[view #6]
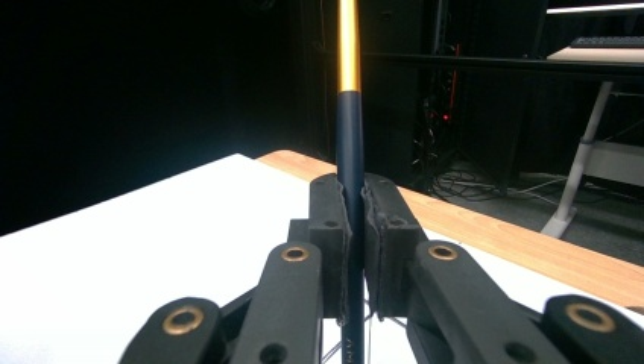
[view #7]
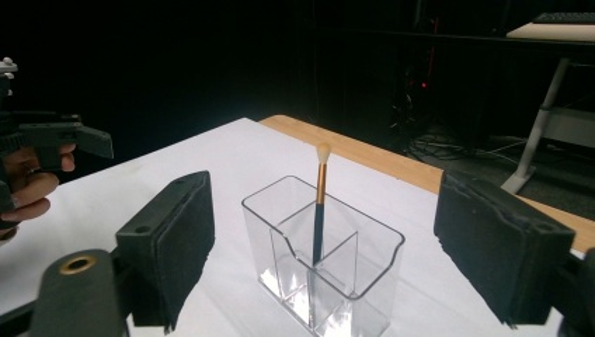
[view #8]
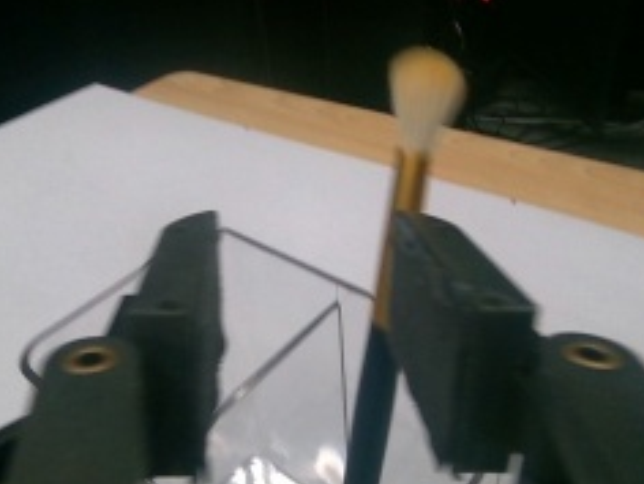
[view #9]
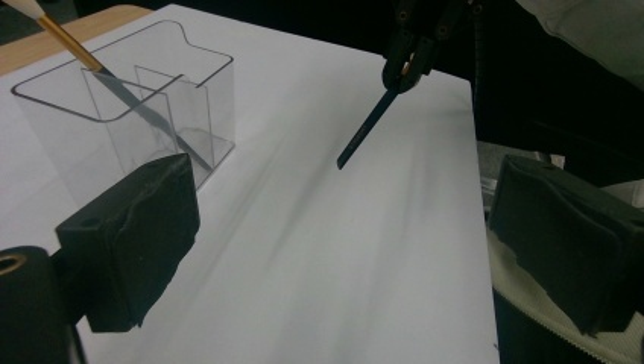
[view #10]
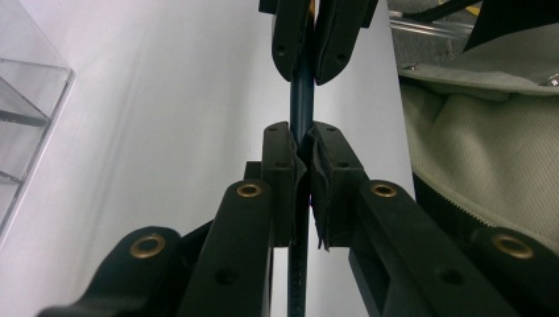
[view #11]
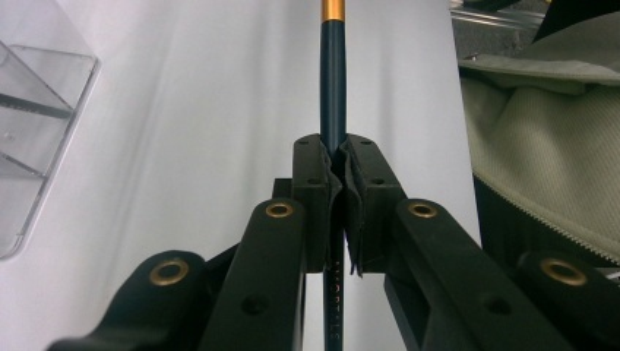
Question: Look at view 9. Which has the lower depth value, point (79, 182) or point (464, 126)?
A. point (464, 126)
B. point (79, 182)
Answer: B

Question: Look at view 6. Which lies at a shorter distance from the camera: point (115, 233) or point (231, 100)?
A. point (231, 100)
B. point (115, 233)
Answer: B

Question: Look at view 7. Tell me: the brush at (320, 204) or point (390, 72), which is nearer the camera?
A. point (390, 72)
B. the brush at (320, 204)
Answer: B

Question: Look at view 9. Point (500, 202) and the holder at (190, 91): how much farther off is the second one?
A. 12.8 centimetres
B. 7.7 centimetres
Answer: A

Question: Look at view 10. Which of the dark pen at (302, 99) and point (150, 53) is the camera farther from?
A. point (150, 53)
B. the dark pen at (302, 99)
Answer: A

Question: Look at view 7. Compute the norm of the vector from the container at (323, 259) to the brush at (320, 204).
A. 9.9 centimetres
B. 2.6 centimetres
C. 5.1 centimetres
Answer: C

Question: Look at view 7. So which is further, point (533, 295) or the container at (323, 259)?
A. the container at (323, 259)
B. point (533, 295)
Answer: A

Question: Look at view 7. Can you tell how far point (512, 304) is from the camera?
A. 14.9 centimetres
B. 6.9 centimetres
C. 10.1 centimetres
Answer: B

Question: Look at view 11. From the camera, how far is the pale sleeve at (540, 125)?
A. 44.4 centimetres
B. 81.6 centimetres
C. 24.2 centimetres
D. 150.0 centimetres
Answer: C

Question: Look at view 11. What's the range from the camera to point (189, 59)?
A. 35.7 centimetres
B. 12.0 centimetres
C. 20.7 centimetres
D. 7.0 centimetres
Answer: C

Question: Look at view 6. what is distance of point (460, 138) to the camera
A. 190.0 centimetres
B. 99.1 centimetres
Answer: A

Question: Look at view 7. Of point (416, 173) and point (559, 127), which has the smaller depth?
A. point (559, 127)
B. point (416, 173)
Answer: B

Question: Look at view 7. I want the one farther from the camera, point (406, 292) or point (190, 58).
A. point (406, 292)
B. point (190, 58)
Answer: B

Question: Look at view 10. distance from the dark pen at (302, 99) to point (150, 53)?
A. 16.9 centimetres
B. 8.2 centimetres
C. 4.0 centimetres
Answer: A

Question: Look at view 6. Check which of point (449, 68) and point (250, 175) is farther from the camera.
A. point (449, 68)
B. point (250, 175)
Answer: A

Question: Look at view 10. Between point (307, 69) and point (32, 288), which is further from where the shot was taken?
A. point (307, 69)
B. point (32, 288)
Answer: B

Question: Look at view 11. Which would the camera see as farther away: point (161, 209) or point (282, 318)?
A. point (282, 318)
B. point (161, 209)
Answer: B

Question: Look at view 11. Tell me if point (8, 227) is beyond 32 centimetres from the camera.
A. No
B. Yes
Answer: A

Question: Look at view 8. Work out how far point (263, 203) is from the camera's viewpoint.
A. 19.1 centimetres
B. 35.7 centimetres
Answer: B

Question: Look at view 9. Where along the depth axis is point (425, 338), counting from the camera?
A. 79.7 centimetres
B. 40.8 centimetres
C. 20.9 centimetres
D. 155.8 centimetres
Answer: C

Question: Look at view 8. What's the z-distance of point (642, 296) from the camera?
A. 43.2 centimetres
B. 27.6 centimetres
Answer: B

